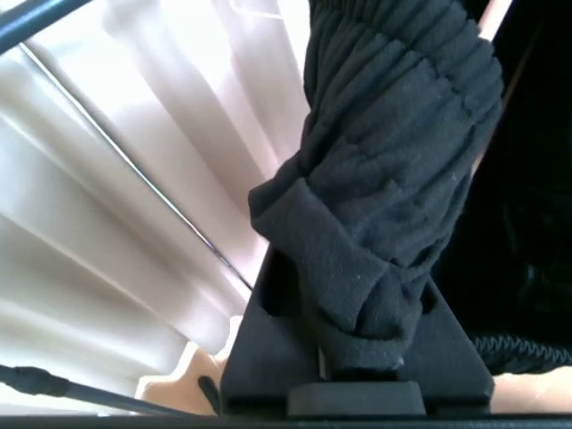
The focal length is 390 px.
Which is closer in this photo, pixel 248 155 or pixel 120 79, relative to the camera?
pixel 120 79

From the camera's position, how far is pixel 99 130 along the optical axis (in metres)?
0.709

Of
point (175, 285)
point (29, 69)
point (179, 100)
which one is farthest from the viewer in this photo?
point (175, 285)

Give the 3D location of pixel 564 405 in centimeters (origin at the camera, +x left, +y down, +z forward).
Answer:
(-76.9, 53.0, 103.3)

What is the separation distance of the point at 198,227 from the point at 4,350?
1.631 ft

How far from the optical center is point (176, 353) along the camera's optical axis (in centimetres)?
132.1

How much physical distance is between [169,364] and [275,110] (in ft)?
3.013

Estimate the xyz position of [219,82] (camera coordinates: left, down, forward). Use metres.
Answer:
(0.138, -0.277, 0.821)

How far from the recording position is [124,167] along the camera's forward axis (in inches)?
31.10

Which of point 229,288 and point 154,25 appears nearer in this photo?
point 154,25

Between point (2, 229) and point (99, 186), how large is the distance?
0.571 ft

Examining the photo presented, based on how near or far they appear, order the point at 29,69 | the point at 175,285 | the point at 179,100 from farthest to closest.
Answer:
the point at 175,285, the point at 179,100, the point at 29,69

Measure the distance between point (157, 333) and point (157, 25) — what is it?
87.5 cm

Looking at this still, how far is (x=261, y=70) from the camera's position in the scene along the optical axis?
87.4cm

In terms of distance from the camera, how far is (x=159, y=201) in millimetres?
902

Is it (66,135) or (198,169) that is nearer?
(66,135)

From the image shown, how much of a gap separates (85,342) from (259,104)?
0.747 metres

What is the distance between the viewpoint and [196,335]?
51.46 inches

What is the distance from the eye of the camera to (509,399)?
1.073 m

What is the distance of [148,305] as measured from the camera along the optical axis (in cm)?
108.7

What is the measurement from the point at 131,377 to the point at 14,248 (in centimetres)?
65.6

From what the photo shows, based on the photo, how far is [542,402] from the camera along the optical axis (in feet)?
3.465

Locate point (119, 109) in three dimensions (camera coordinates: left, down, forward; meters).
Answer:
(0.298, -0.190, 0.711)
